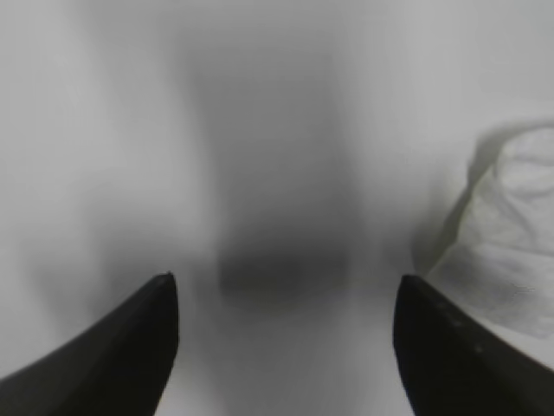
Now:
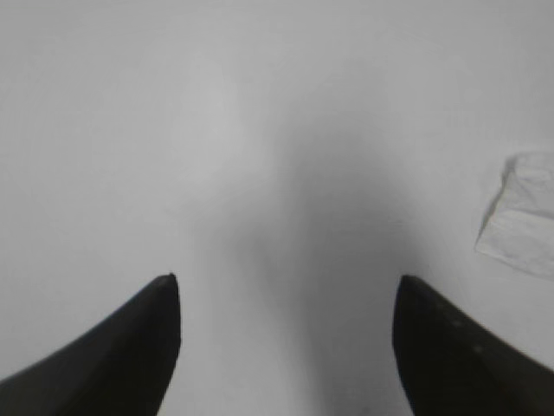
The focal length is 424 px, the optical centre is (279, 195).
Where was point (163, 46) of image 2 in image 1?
out of view
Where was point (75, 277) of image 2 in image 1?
out of view
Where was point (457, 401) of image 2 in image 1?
on the gripper
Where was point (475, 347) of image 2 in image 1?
on the gripper
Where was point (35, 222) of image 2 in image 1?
out of view
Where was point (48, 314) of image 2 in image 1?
out of view
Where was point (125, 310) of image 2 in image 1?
on the gripper
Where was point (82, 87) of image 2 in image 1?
out of view
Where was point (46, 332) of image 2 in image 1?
out of view
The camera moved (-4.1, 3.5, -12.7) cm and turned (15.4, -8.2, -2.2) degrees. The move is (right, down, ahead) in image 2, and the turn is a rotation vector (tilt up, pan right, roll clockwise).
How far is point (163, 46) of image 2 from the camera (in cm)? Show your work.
Match in image 1: out of view, so can't triangulate
Estimated depth ≈ 23.5 cm
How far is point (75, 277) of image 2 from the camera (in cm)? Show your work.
Match in image 1: out of view, so can't triangulate
Estimated depth ≈ 25.7 cm
